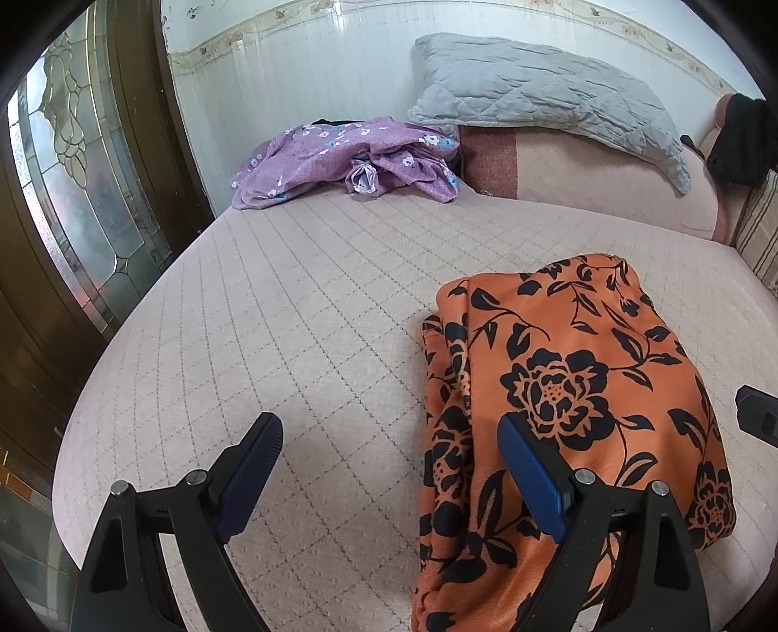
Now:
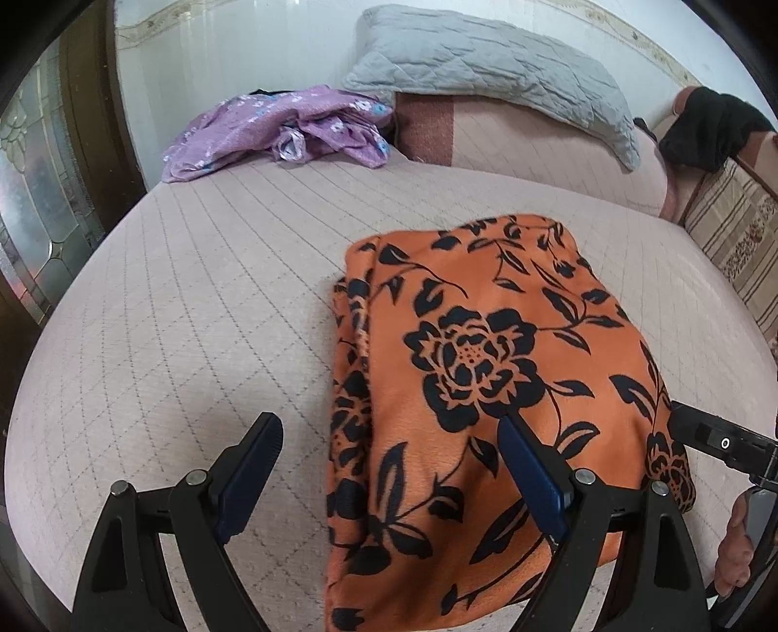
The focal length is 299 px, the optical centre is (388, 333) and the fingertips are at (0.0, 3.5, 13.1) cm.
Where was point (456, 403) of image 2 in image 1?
[541, 436]
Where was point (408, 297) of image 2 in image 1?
[501, 341]
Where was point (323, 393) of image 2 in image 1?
[414, 424]
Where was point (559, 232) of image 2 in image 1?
[624, 270]
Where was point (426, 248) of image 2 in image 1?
[512, 292]
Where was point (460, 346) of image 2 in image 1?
[544, 385]
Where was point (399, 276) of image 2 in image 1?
[493, 321]
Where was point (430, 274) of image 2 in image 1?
[518, 319]
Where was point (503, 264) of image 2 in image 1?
[578, 307]
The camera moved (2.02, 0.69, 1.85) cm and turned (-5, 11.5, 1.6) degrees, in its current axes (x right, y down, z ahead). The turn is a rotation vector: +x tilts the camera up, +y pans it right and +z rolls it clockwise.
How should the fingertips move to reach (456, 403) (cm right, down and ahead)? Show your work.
Same point in image 1: (541, 436)
Lens distortion: too large to triangulate
Estimated depth ≈ 12.8 cm
Right of the camera = (x − centre x) × depth / focal length = (456 − 388) × 12.8 / 299 = 2.9 cm
Down from the camera = (y − centre y) × depth / focal length = (403 − 333) × 12.8 / 299 = 3.0 cm
From the fingertips = (right, down, depth) − fingertips = (2.9, 3.0, 12.8) − (0.0, 3.5, 13.1) = (2.9, -0.5, -0.3) cm
Between the fingers? maybe
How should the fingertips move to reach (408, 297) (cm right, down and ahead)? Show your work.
Same point in image 1: (501, 341)
Lens distortion: too large to triangulate
Estimated depth ≈ 14.5 cm
Right of the camera = (x − centre x) × depth / focal length = (408 − 388) × 14.5 / 299 = 1.0 cm
Down from the camera = (y − centre y) × depth / focal length = (297 − 333) × 14.5 / 299 = -1.7 cm
From the fingertips = (right, down, depth) − fingertips = (1.0, -1.7, 14.5) − (0.0, 3.5, 13.1) = (1.0, -5.2, 1.4) cm
Between the fingers? no
